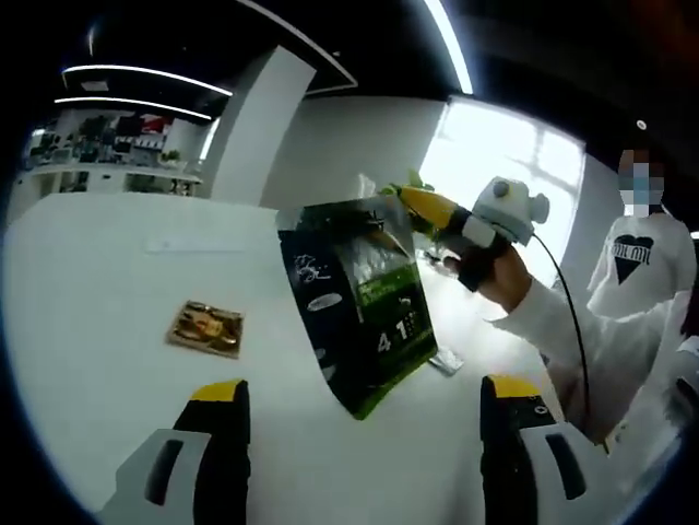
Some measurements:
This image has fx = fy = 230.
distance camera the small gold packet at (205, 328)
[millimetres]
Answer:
162 mm
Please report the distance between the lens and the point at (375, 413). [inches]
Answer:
6.0 in
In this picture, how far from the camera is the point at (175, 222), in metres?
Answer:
0.362 m
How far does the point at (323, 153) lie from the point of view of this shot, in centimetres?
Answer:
282.2 cm
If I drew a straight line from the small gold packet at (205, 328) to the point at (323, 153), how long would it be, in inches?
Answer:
125.4 in
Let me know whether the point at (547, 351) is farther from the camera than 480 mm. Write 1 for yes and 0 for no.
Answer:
0
